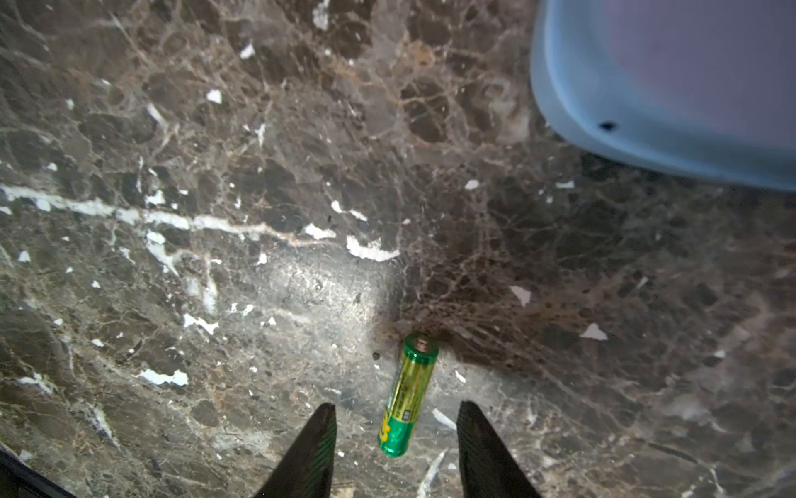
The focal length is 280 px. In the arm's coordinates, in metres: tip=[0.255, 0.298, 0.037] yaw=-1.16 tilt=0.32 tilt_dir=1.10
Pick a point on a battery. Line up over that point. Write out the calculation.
Battery: at (406, 394)
Going straight down, the gripper lands at: (403, 389)
Offset right in the image ≈ 0.002 m
Offset up in the image ≈ -0.002 m
Image right, in the arm's axes = (cos(yaw), sin(yaw)) = (cos(-1.16), sin(-1.16)) = (0.399, -0.917)
Image up, in the arm's axes = (-sin(yaw), cos(yaw)) = (0.917, 0.399)
Move = offset right · image right + offset up · image up = 0.002 · (0.399, -0.917) + (-0.002) · (0.917, 0.399) = (-0.001, -0.003) m
Goal = tip + move = (0.255, 0.298) + (-0.001, -0.003) = (0.254, 0.295) m
Length of the move = √((-0.001)² + (-0.003)²) = 0.003 m
Lined up before the move (within 0.02 m)? 0.003 < 0.02, so yes
